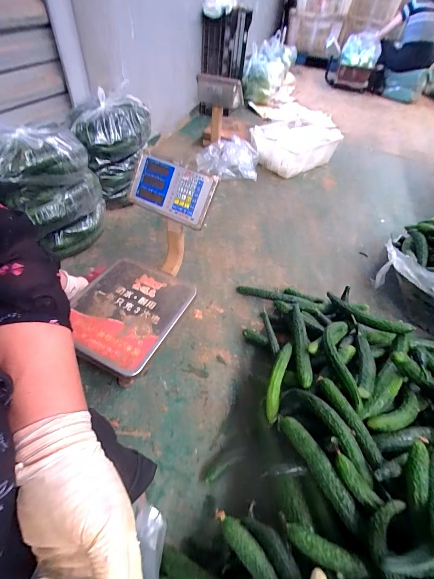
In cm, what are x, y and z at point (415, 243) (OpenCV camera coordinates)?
(73.0, -16.8, 103.6)

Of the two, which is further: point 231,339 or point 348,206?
point 348,206

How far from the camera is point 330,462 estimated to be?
1.680ft

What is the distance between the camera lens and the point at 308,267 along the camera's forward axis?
1114mm

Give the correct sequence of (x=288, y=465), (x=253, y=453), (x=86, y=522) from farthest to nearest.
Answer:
(x=253, y=453)
(x=288, y=465)
(x=86, y=522)

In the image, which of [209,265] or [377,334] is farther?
[209,265]

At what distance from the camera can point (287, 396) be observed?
0.64 m

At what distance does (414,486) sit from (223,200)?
125.0cm

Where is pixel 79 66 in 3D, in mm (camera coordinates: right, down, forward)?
(-528, -853, 1076)

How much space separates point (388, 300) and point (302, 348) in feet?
1.77

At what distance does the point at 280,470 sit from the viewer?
524 mm

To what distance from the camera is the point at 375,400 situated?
22.61 inches

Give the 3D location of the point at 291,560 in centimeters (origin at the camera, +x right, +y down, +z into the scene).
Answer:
(12.2, 44.3, 45.8)

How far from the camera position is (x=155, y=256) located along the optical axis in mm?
1055

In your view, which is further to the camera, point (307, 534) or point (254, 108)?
point (254, 108)

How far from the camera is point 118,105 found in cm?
97.7

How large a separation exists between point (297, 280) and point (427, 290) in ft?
1.30

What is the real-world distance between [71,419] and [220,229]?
3.499 ft

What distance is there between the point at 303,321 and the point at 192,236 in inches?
22.59

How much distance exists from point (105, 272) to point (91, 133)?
1.616 feet

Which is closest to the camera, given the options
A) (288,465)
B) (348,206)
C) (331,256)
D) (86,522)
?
(86,522)

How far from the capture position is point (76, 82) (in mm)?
1049

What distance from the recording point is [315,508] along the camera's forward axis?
0.52 meters
